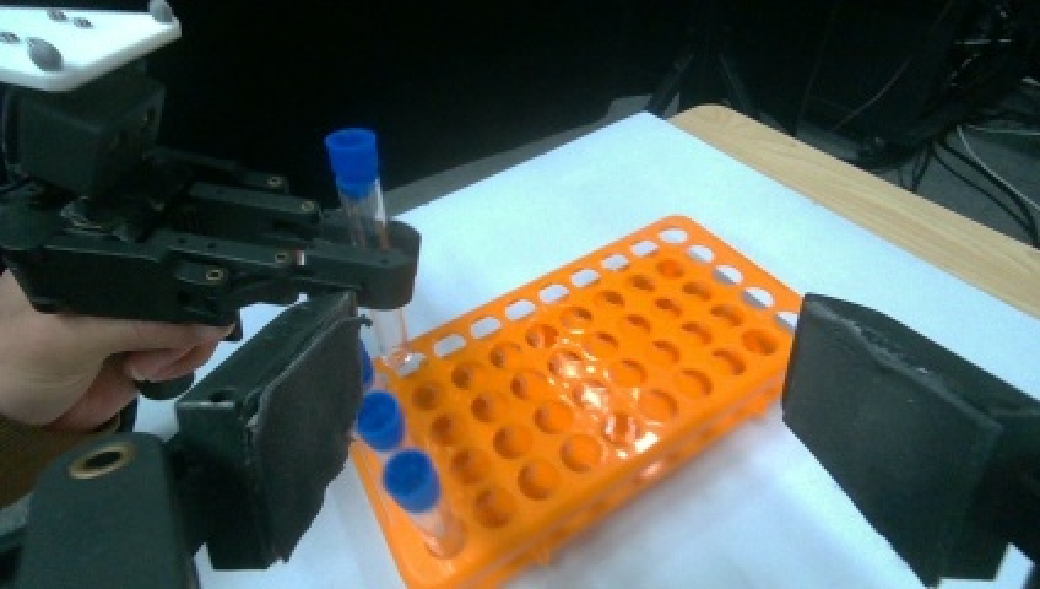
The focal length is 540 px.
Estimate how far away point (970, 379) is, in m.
0.064
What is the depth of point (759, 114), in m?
1.418
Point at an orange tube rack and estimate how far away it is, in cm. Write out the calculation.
Location: (589, 376)
Edges: (374, 503), (793, 293)
Span in pixels = sqrt((793 - 374)^2 + (503 - 293)^2) = 469 px
Physical span ≈ 23.9 cm
Distance from the camera = focal length * physical span / span in pixels = 540 * 23.9 / 469 = 27.5 cm
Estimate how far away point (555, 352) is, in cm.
27.9
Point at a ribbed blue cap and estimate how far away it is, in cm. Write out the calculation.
Location: (381, 418)
Edges: (380, 391), (380, 450)
Span in pixels = 450 - 391 = 59 px
Physical span ≈ 1.9 cm
Distance from the camera = focal length * physical span / span in pixels = 540 * 1.9 / 59 = 17.4 cm
